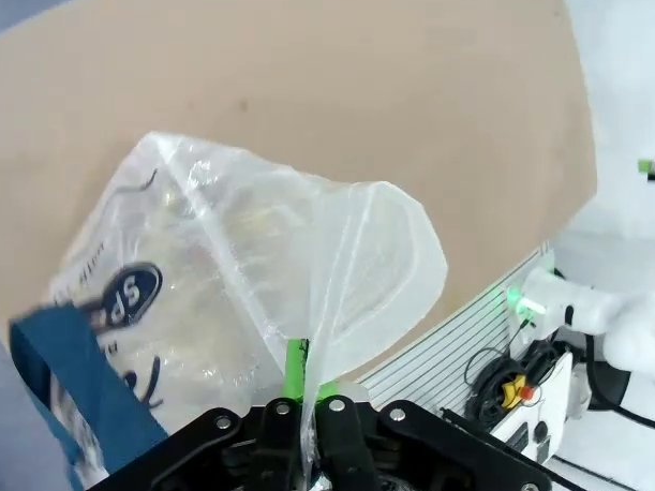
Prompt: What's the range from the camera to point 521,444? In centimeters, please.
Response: 102.5 centimeters

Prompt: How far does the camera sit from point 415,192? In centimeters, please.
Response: 54.1 centimeters

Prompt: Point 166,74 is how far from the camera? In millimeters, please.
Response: 364 millimeters

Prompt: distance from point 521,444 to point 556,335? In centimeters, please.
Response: 39.8 centimeters

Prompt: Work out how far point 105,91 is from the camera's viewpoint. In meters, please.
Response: 0.337 meters

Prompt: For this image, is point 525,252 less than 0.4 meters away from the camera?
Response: no

